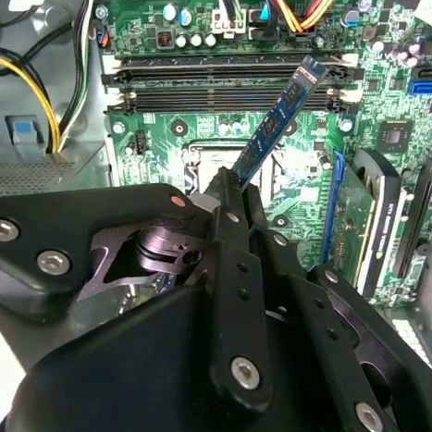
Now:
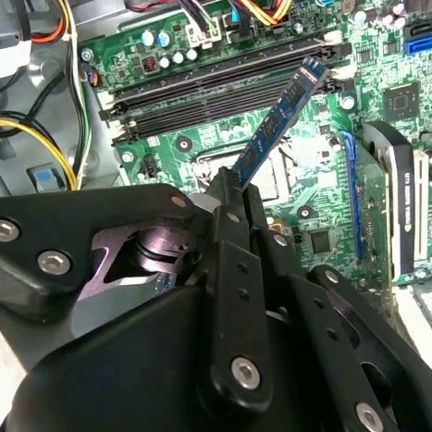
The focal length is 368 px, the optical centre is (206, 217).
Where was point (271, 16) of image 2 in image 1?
[299, 23]
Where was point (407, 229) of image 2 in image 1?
[378, 256]
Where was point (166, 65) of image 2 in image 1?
[181, 44]
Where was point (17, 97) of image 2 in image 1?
[13, 36]
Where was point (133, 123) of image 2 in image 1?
[133, 95]
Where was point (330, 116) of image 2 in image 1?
[327, 134]
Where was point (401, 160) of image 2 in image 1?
[388, 191]
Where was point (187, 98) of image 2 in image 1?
[194, 83]
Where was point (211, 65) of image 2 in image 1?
[226, 56]
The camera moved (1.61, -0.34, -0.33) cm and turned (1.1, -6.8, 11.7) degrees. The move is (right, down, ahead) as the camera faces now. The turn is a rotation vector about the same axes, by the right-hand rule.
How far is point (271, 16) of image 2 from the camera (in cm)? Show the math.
In image 1: (299, 23)
Lens distortion: small
With the camera's turn undone = (299, 23) rotated by (-1.1, 6.8, -11.7) degrees = (303, 6)
Shift in x = 303 − 271 = 32 px
Pixels from centre = 303 − 206 = 97 px
Depth = (focal length × move right − pixels from centre × move ahead) ÷ shift = (368 × 1.61 − 97 × (-0.33)) ÷ 32 = (592.48 − (-32.01)) ÷ 32 = 624.49 ÷ 32 = 19.5 cm
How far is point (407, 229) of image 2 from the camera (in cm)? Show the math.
In image 1: (378, 256)
Lens distortion: small
With the camera's turn undone = (378, 256) rotated by (-1.1, 6.8, -11.7) degrees = (440, 223)
Shift in x = 440 − 407 = 33 px
Pixels from centre = 440 − 206 = 234 px
Depth = (focal length × move right − pixels from centre × move ahead) ÷ shift = (368 × 1.61 − 234 × (-0.33)) ÷ 33 = (592.48 − (-77.22)) ÷ 33 = 669.7 ÷ 33 = 20.3 cm
